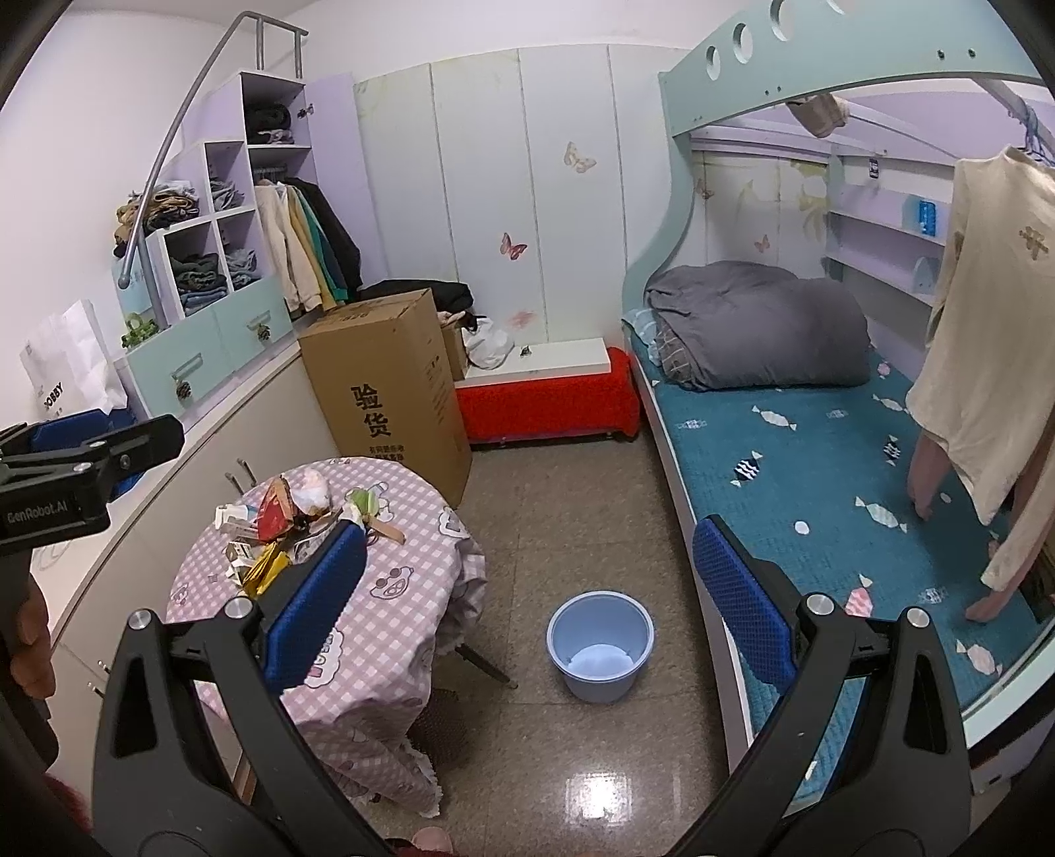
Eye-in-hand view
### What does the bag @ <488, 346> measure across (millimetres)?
223 mm

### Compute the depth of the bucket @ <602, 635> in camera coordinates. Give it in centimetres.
98.2 cm

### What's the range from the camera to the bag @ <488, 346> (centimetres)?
179.4 cm

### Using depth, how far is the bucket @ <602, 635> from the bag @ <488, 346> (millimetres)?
1269 mm

